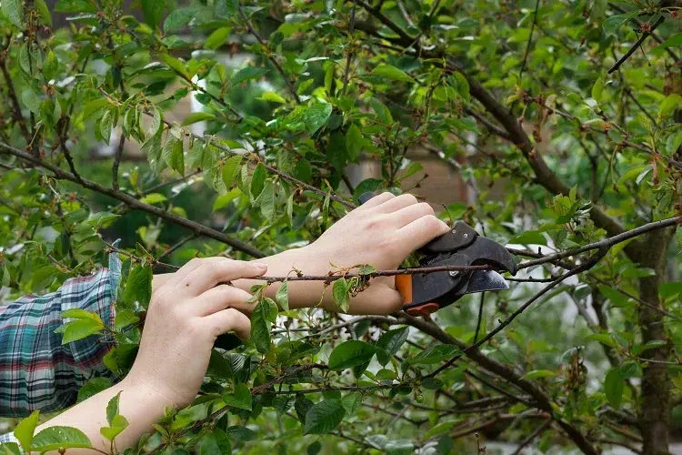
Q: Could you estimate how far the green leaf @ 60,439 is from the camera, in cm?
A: Close to 121.5 cm.
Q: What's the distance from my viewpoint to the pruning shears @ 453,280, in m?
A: The depth is 1.304 m.
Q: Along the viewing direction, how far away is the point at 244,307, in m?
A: Close to 1.310 m.
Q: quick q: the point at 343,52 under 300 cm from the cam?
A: yes
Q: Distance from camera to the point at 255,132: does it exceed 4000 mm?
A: no
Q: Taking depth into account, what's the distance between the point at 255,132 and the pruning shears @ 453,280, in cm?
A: 48.9 cm
